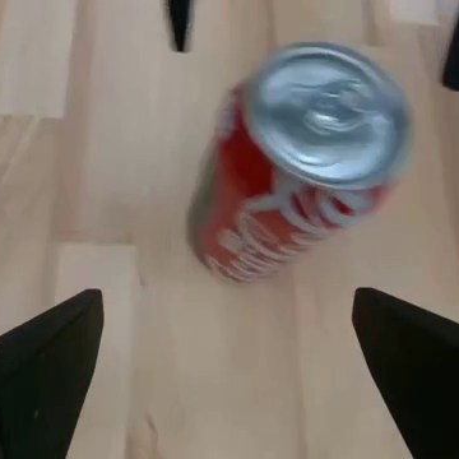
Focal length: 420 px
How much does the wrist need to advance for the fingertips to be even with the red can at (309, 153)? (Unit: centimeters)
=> 2.7
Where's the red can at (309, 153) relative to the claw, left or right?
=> right
